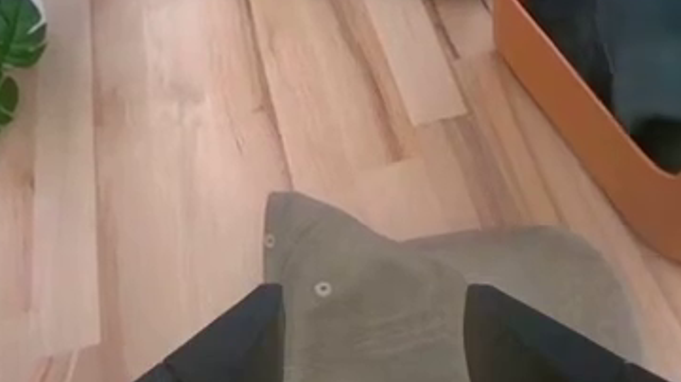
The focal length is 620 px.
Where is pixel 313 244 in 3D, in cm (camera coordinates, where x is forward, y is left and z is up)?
(32.6, 1.5, -2.9)

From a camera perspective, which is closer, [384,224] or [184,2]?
[384,224]

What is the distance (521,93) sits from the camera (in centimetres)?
45.0

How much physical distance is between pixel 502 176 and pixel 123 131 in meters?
0.279

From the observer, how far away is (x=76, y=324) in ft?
1.255

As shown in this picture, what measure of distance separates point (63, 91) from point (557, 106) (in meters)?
0.374

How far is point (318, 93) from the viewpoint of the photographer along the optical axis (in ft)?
1.526

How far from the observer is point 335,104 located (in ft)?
1.504

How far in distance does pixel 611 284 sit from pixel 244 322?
0.941ft

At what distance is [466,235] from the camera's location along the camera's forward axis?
38.3cm

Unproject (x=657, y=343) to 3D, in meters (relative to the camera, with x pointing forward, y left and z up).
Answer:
(0.351, -0.181, -0.087)

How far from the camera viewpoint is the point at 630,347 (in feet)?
1.039

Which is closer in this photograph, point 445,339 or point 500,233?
point 445,339

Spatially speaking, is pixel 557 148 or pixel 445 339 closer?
pixel 445 339

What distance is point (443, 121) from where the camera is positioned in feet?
1.451

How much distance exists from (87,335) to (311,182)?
0.175 m

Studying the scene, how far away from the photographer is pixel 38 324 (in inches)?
15.11

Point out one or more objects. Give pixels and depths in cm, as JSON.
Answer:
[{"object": "counter", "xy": [157, 87], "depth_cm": 48.2}, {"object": "tan hat", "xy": [432, 307], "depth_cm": 31.0}]
